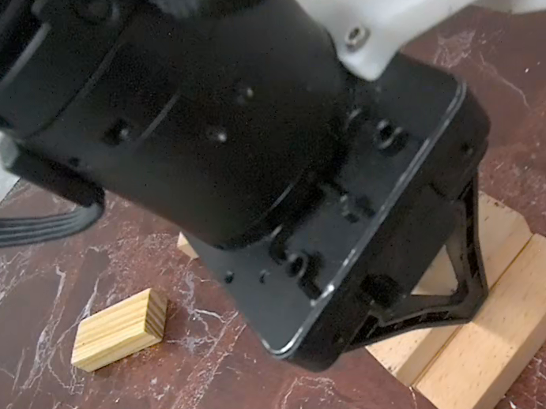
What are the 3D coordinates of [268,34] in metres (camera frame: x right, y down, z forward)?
(0.000, -0.030, 0.113)

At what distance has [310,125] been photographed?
0.12 m

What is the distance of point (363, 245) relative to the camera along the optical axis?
10.5 centimetres

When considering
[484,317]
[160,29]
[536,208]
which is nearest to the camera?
[160,29]

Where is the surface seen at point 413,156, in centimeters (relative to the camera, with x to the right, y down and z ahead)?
(2.8, -0.9, 10.5)

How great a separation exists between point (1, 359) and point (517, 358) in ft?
1.27

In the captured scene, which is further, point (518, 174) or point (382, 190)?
point (518, 174)

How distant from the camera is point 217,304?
0.32 meters

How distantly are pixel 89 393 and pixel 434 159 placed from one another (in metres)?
0.30

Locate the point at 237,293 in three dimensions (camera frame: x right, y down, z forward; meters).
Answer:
(-0.008, 0.020, 0.130)

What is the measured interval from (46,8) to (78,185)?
0.113 ft

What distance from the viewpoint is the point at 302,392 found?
0.805 feet

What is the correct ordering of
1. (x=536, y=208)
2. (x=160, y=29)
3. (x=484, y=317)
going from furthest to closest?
1. (x=536, y=208)
2. (x=484, y=317)
3. (x=160, y=29)

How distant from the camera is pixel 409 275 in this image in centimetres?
11.6

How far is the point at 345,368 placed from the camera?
0.778 ft

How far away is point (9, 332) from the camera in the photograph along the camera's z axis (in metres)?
0.45

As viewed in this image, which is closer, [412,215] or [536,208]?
[412,215]

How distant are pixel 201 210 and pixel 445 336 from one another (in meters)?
0.11

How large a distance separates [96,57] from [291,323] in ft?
0.18

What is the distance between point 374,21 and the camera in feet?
0.40

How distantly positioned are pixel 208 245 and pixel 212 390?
17.0 centimetres

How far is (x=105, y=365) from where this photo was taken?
353mm

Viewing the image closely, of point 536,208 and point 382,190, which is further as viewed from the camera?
point 536,208
